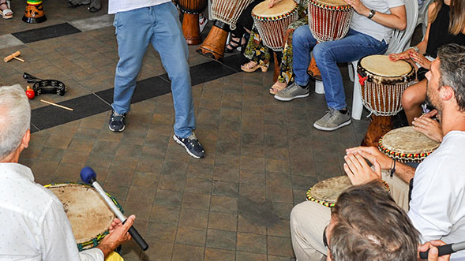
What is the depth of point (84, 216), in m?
3.05
